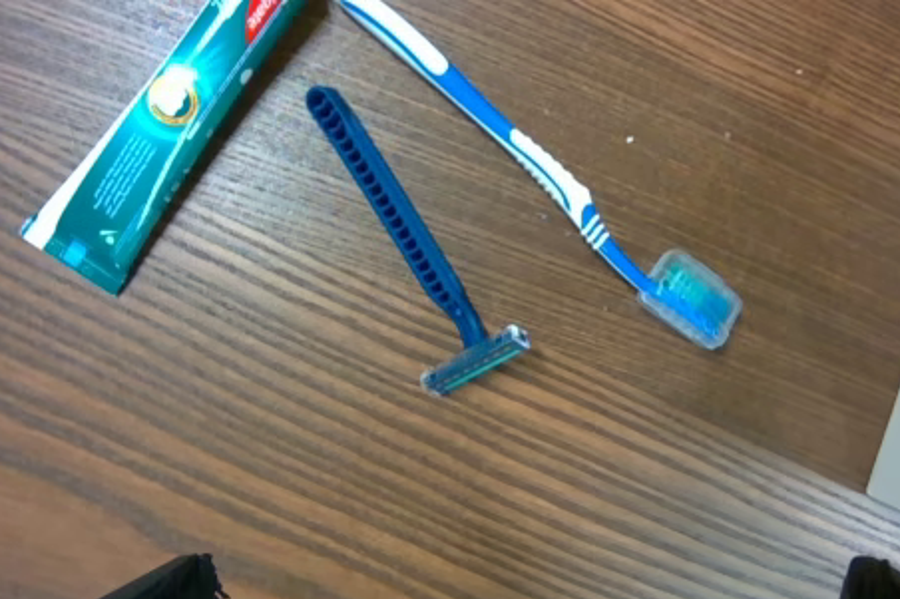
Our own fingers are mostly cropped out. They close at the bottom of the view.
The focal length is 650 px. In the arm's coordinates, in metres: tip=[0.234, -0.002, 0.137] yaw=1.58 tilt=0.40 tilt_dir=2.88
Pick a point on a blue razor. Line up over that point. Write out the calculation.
Blue razor: at (488, 349)
Going straight down, the gripper lands at: (485, 419)
Error right in the image ≈ 0.000 m
Error up in the image ≈ 0.027 m
Image right, in the arm's axes = (cos(yaw), sin(yaw)) = (cos(1.58), sin(1.58)) = (-0.009, 1.000)
Image up, in the arm's axes = (-sin(yaw), cos(yaw)) = (-1.000, -0.009)
Move = error right × image right + error up × image up = 0.000 × (-0.009, 1.000) + 0.027 × (-1.000, -0.009) = (-0.027, 0.000) m
Target = tip + move = (0.234, -0.002) + (-0.027, 0.000) = (0.207, -0.002) m
Length of the move = √((-0.027)² + 0.000²) = 0.027 m
Lined up already (within 0.02 m)? 0.027 ≥ 0.02, so no
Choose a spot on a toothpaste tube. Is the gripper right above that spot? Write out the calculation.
Toothpaste tube: at (90, 227)
Going straight down, the gripper lands at: (485, 419)
Error right in the image ≈ -0.133 m
Error up in the image ≈ 0.066 m
Image right, in the arm's axes = (cos(yaw), sin(yaw)) = (cos(1.58), sin(1.58)) = (-0.009, 1.000)
Image up, in the arm's axes = (-sin(yaw), cos(yaw)) = (-1.000, -0.009)
Move = error right × image right + error up × image up = -0.133 × (-0.009, 1.000) + 0.066 × (-1.000, -0.009) = (-0.065, -0.134) m
Target = tip + move = (0.234, -0.002) + (-0.065, -0.134) = (0.169, -0.136) m
Length of the move = √((-0.065)² + (-0.134)²) = 0.149 m
Lined up (within 0.02 m)? 0.149 ≥ 0.02, so no
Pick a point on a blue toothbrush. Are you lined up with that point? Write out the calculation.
Blue toothbrush: at (687, 297)
Going straight down, the gripper lands at: (485, 419)
Error right in the image ≈ 0.073 m
Error up in the image ≈ 0.046 m
Image right, in the arm's axes = (cos(yaw), sin(yaw)) = (cos(1.58), sin(1.58)) = (-0.009, 1.000)
Image up, in the arm's axes = (-sin(yaw), cos(yaw)) = (-1.000, -0.009)
Move = error right × image right + error up × image up = 0.073 × (-0.009, 1.000) + 0.046 × (-1.000, -0.009) = (-0.047, 0.073) m
Target = tip + move = (0.234, -0.002) + (-0.047, 0.073) = (0.187, 0.071) m
Length of the move = √((-0.047)² + 0.073²) = 0.087 m
Lined up (within 0.02 m)? 0.087 ≥ 0.02, so no
